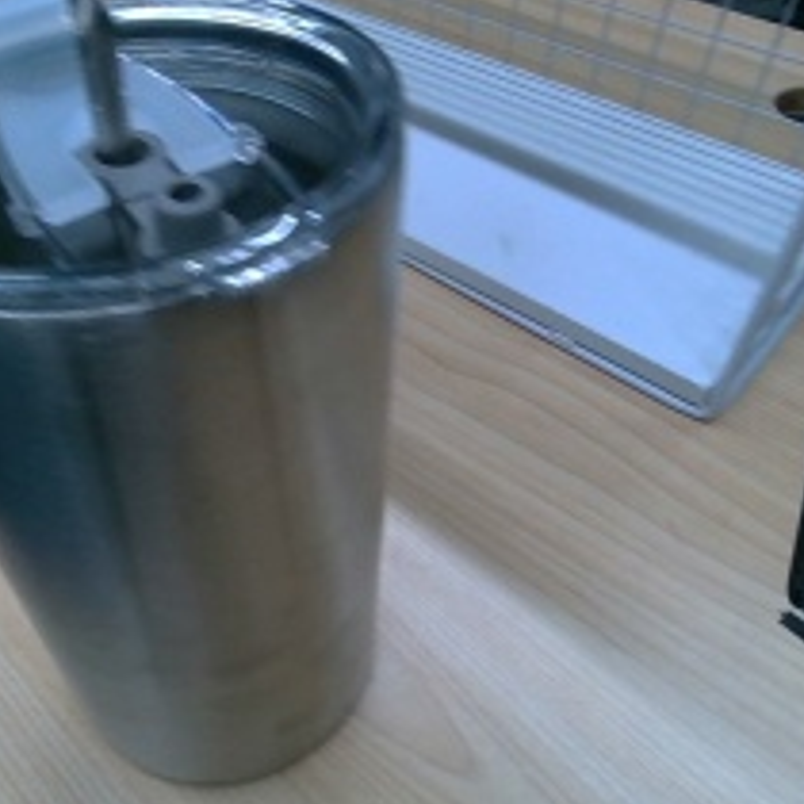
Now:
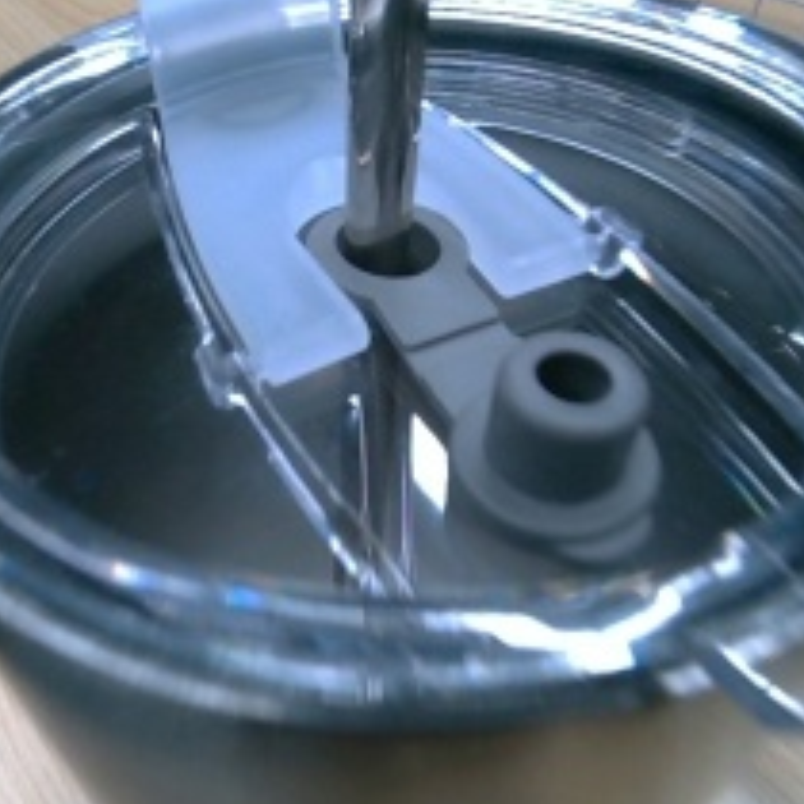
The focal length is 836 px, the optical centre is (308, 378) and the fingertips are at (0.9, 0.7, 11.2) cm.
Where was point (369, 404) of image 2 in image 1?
[117, 241]
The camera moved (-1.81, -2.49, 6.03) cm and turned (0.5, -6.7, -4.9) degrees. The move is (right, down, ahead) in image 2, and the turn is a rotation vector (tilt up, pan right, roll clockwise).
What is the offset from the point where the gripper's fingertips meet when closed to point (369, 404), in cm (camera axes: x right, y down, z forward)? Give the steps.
Match in image 1: (117, 241)
Lens distortion: small
Corrected for the turn = (117, 241) rotated by (-0.5, 6.7, 4.9) degrees = (229, 240)
Shift in y = 240 − 404 = -164 px
Pixels from centre = 240 − 378 = -138 px
Depth = (focal length × move down − pixels from centre × move ahead) / shift = (836 × (-2.49) − (-138) × 6.03) / (-164) = (-2081.64 − (-832.14)) / (-164) = -1249.5 / (-164) = 7.6 cm
Right of the camera = (x − centre x) × depth / focal length = (369 − 308) × 7.6 / 836 = 0.6 cm
Down from the camera = (y − centre y) × depth / focal length = (404 − 378) × 7.6 / 836 = 0.2 cm
From the fingertips = (right, down, depth) − fingertips = (0.6, 0.2, 7.6) − (0.9, 0.7, 11.2) = (-0.3, -0.5, -3.6) cm
Is that point where the fingertips would close? maybe
